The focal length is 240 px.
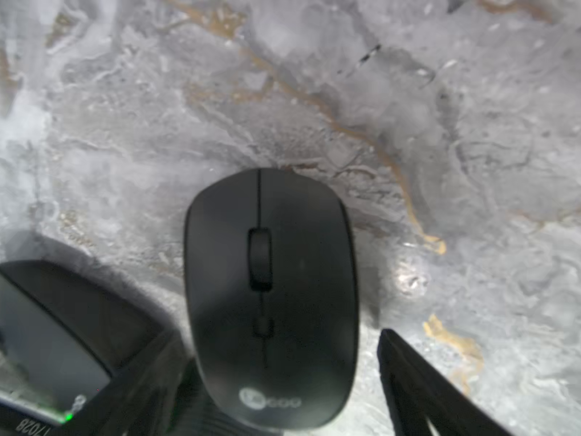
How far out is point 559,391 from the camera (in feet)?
0.357

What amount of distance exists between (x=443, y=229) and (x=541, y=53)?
5.0 cm

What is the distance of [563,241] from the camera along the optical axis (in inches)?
3.30

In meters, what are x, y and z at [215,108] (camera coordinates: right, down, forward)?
(-0.025, -0.034, 0.078)

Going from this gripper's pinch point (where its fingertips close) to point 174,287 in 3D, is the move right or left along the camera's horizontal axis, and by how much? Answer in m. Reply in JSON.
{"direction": "left", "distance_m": 0.049}

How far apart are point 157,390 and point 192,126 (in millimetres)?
84

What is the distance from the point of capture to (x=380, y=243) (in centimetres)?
9.1

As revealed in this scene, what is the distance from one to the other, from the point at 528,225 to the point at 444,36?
62 millimetres

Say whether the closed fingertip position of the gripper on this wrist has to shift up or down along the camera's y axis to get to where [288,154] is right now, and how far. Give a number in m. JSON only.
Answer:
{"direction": "up", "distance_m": 0.067}

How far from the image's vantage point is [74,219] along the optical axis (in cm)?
10.0

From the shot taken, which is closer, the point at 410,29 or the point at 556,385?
the point at 410,29

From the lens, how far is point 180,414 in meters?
0.110

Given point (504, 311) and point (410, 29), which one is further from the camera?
point (504, 311)

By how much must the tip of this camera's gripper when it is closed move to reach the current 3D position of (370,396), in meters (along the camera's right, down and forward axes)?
(0.042, 0.033, 0.026)

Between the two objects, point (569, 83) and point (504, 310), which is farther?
point (504, 310)

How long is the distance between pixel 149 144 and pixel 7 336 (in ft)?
0.312

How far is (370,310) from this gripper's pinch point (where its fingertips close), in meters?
0.039

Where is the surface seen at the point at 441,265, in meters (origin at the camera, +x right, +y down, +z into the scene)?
(0.055, 0.016, 0.092)

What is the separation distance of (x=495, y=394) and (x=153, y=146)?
0.561 ft

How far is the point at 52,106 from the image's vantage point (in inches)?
3.25

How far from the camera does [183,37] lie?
71 mm

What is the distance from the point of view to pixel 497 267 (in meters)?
0.090

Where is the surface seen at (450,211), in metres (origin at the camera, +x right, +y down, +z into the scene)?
(0.053, -0.002, 0.084)

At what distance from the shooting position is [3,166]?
94mm

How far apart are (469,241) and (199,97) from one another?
10.2cm
